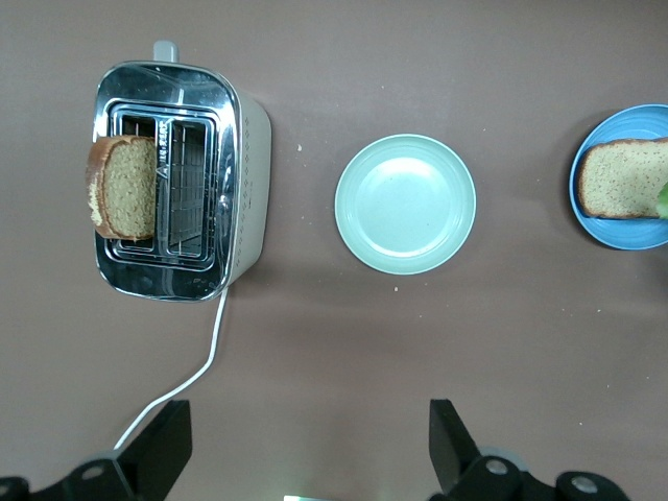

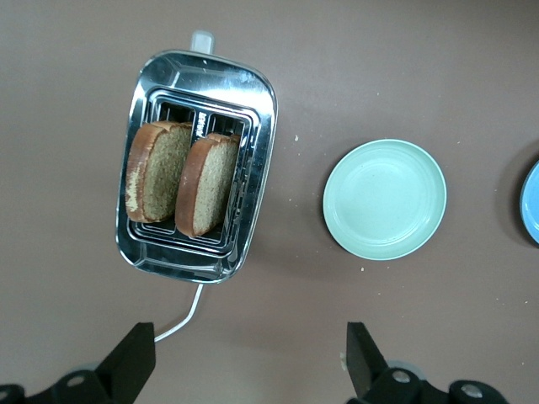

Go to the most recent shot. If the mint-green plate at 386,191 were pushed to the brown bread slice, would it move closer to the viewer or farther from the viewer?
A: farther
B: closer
B
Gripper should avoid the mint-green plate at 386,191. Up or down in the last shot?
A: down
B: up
A
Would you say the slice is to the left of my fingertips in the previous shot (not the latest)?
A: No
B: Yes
B
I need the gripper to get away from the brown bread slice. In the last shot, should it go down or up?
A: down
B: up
A
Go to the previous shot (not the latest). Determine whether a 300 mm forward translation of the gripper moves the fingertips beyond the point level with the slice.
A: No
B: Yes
B
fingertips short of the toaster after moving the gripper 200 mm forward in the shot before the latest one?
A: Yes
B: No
A
